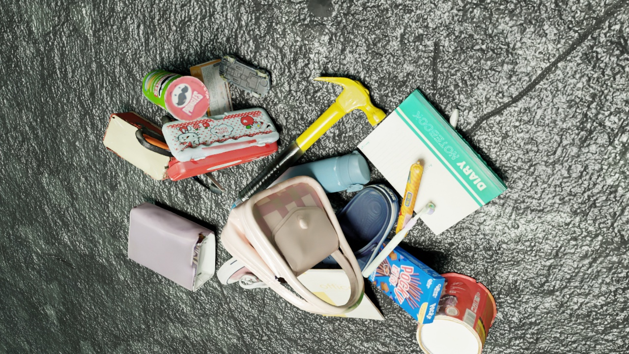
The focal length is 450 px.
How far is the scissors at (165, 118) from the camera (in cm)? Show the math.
Edge pixels: (162, 117), (221, 194)
Actual span across the line of sight: about 18.8 cm
Apparent span = sqrt((221 - 162)^2 + (194 - 117)^2) = 97 px
Distance from the camera = focal length * actual span / apparent span = 450 * 18.8 / 97 = 87.2 cm
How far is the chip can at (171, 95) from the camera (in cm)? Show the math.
Edge pixels: (141, 87), (209, 102)
Actual span across the line of sight: about 12.4 cm
Apparent span = sqrt((209 - 141)^2 + (102 - 87)^2) = 70 px
Distance from the camera = focal length * actual span / apparent span = 450 * 12.4 / 70 = 79.7 cm
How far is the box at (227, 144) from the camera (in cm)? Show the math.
Edge pixels: (170, 152), (278, 133)
Actual span across the line of sight: about 19.5 cm
Apparent span = sqrt((278 - 170)^2 + (152 - 133)^2) = 110 px
Distance from the camera = focal length * actual span / apparent span = 450 * 19.5 / 110 = 79.8 cm
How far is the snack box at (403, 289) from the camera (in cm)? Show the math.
Edge pixels: (378, 265), (435, 314)
Actual span across the line of sight: about 13.2 cm
Apparent span = sqrt((435 - 378)^2 + (314 - 265)^2) = 75 px
Distance from the camera = focal length * actual span / apparent span = 450 * 13.2 / 75 = 79.2 cm
